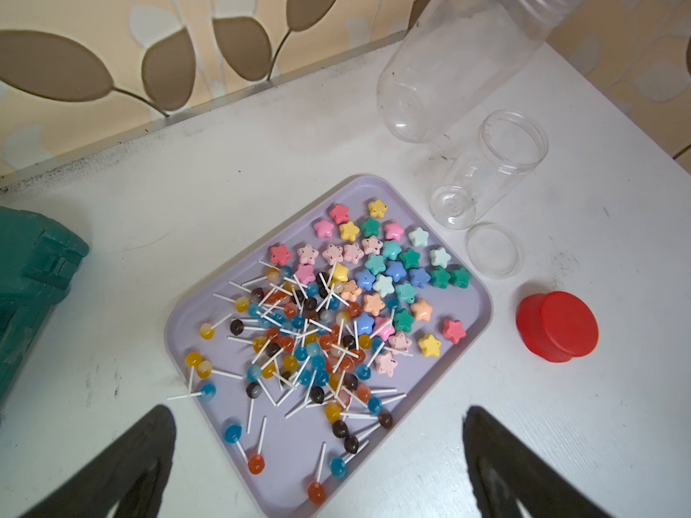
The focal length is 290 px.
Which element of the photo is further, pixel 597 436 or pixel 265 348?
pixel 597 436

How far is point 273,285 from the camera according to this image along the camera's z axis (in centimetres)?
29.5

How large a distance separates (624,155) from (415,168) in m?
0.327

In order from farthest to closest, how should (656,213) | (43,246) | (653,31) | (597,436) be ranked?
1. (653,31)
2. (656,213)
3. (597,436)
4. (43,246)

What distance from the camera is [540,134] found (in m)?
0.296

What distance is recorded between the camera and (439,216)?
0.383 m

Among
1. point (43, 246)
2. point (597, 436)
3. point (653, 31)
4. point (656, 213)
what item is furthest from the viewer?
point (653, 31)

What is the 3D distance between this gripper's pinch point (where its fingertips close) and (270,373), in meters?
0.205

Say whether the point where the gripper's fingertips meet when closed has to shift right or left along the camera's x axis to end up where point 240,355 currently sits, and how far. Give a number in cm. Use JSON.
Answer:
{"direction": "left", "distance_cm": 10.0}

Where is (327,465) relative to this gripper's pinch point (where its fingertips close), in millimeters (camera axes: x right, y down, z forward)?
(-10, 129, 174)

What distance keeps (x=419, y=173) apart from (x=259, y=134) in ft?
0.736

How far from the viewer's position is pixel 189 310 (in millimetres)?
294

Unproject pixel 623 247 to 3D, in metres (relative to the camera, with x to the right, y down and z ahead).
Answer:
(0.358, -0.015, 0.410)

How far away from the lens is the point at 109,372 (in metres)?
0.264

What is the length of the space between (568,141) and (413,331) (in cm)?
37.9

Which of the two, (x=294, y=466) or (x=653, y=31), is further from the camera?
(x=653, y=31)

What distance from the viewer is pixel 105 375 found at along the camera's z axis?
0.863 feet

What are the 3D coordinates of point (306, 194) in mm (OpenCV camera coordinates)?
(-51, -78, 366)

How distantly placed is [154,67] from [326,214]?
276mm

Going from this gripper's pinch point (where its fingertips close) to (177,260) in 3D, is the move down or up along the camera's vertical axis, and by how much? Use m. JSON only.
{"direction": "up", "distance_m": 0.049}

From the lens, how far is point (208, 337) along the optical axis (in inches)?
11.19

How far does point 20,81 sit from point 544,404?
637mm

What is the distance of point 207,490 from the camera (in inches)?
9.77

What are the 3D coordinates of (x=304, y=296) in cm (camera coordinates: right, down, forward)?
(-4.5, 3.7, 30.9)

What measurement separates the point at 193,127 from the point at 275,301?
257mm

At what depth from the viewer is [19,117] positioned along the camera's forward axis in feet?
0.971

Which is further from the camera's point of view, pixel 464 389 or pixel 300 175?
pixel 300 175
